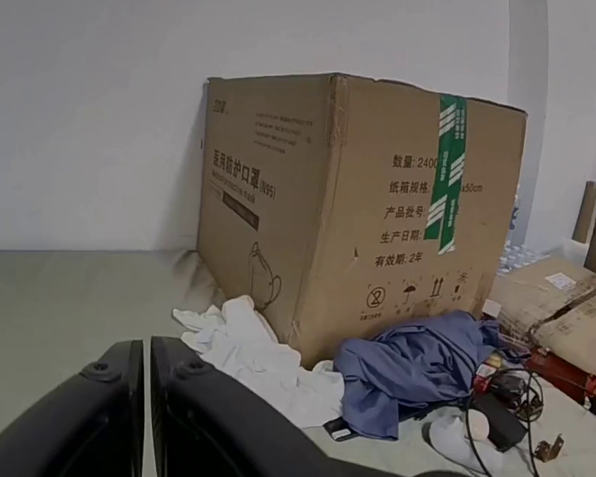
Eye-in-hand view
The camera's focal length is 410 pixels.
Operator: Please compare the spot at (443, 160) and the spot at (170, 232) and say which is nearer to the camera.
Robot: spot at (443, 160)
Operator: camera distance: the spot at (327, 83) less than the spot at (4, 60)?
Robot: Yes
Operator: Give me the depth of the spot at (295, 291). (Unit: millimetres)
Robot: 681
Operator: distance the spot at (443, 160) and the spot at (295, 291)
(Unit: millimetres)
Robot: 339
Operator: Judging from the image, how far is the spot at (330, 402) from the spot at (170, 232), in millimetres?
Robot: 734
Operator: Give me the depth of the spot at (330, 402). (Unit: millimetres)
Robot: 599
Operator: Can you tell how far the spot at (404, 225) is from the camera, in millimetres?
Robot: 697
